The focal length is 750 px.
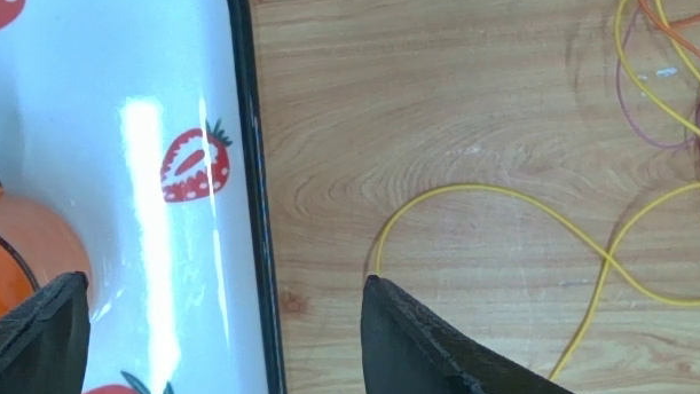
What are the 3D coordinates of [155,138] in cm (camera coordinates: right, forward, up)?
(-8.9, 33.0, 2.7)

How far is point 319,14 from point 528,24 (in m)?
0.09

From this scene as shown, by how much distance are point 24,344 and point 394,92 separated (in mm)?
265

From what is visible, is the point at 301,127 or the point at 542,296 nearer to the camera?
the point at 301,127

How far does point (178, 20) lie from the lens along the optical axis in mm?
324

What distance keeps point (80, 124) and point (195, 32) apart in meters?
0.07

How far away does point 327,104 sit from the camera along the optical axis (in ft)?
1.12

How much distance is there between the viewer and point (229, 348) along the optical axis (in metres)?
0.34

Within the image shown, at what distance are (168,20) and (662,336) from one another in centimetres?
27.1

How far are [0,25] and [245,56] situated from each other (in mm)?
113

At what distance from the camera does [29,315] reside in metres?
0.11

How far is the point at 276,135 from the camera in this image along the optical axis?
34.1 centimetres

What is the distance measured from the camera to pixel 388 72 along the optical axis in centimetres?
34.4

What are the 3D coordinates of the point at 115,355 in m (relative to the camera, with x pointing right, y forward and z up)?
(-0.111, 0.338, -0.075)

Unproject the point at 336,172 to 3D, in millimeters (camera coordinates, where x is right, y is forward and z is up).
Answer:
(-8, 346, 11)

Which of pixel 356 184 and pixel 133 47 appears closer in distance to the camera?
pixel 133 47

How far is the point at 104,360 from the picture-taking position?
33.8 cm

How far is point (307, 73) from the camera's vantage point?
1.114 feet

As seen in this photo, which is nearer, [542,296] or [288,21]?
[288,21]

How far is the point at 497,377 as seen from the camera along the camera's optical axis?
0.320 ft
